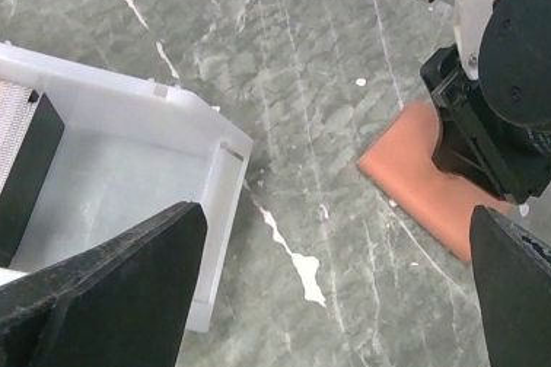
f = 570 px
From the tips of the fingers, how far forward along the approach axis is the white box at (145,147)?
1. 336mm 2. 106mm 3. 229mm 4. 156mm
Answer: 4
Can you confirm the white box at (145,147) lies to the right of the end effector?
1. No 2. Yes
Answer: 1
